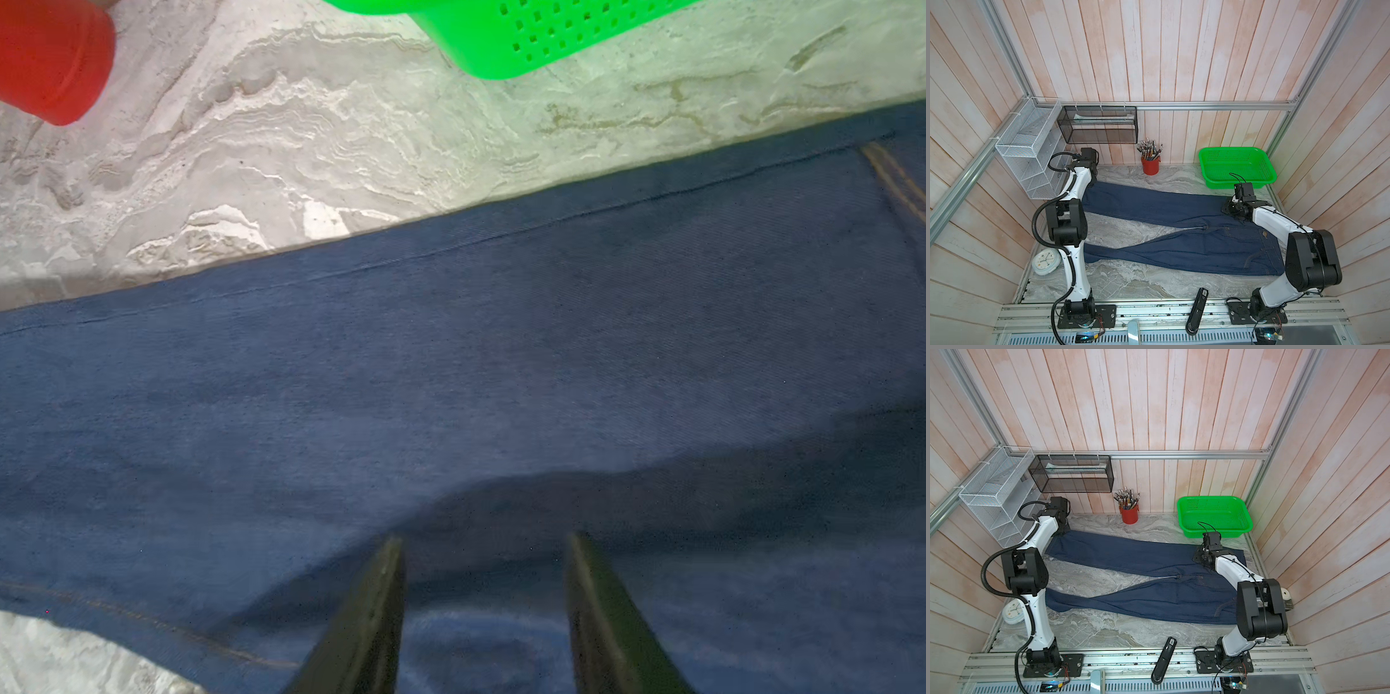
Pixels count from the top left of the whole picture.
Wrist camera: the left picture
Compute the distance along the gripper's forward axis from the finger tips to the red cup at column 3, row 30. Answer in a sentence.
=> The remaining forward travel before the fingers are even with the red cup at column 3, row 30 is 25.0 cm.
Aligning with the red cup at column 3, row 30. Lateral correction? Vertical correction? Answer in a sentence.
=> To center the red cup at column 3, row 30 on the tool axis, the gripper moves 29.1 cm to the left and 11.8 cm up.
